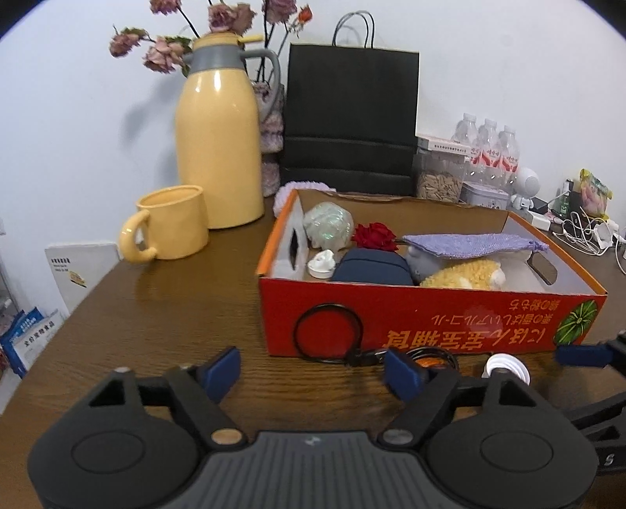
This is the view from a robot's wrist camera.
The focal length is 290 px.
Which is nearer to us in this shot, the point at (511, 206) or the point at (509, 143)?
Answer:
I'd say the point at (509, 143).
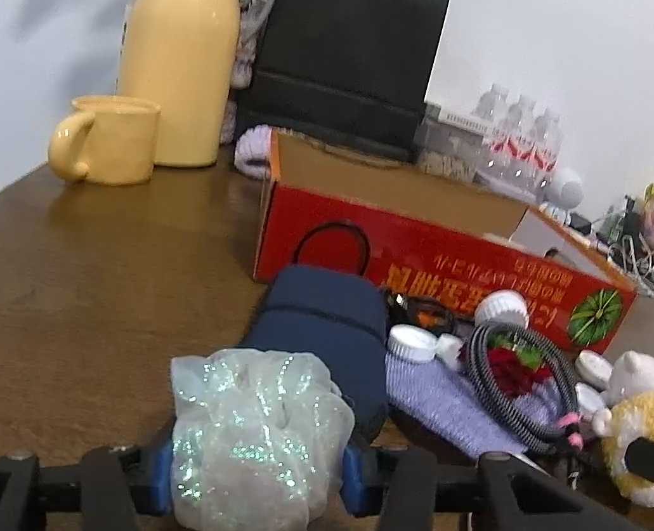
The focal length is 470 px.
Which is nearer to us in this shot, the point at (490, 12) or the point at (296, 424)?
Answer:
I'd say the point at (296, 424).
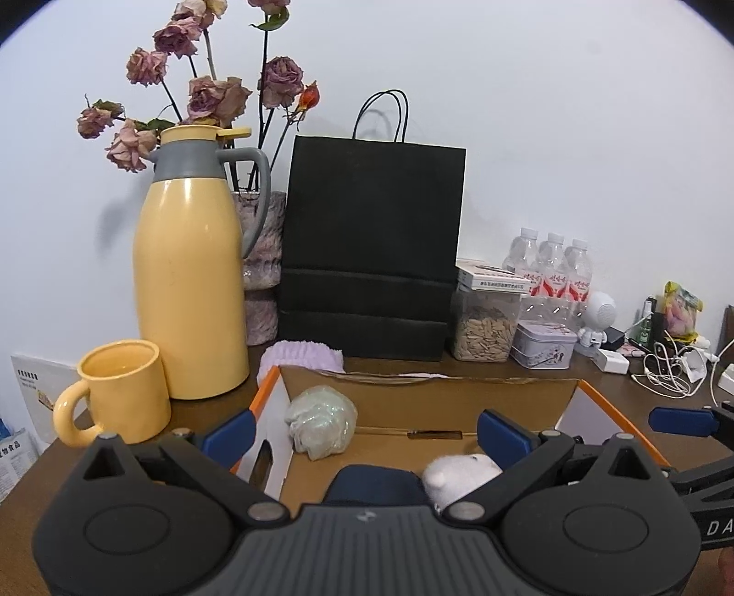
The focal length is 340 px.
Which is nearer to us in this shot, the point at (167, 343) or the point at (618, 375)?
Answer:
I'd say the point at (167, 343).
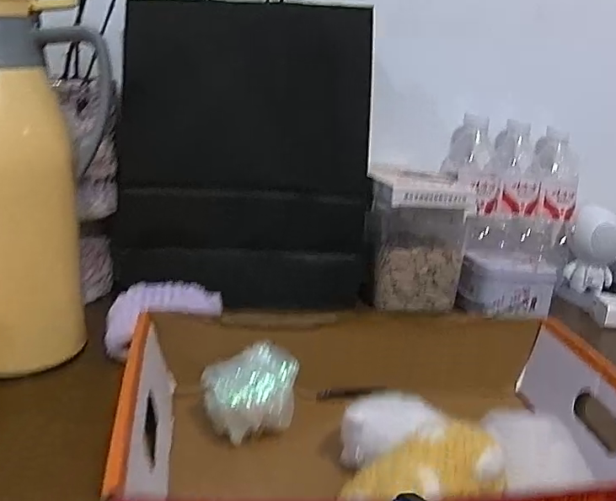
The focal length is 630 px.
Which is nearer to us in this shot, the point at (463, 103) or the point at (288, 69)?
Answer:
I'd say the point at (288, 69).
